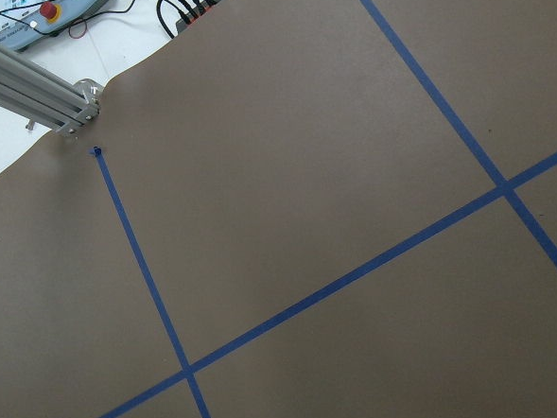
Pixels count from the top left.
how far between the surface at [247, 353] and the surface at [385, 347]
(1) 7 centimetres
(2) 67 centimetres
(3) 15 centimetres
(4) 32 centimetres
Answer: 3
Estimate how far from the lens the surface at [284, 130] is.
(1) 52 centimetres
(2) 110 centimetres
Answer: 1
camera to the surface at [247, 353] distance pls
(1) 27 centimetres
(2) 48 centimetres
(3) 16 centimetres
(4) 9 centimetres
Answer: 2
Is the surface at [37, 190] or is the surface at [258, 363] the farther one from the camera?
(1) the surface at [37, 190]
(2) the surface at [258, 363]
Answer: 1
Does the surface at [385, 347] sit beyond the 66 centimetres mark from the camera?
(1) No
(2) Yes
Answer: 1
